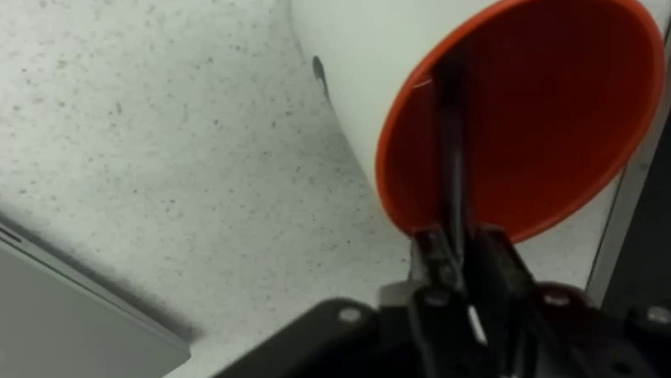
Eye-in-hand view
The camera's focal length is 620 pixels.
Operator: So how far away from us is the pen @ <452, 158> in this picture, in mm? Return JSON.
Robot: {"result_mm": 179}
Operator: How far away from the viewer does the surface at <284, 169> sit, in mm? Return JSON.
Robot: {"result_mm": 273}
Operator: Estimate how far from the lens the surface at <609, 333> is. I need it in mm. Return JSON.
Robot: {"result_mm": 115}
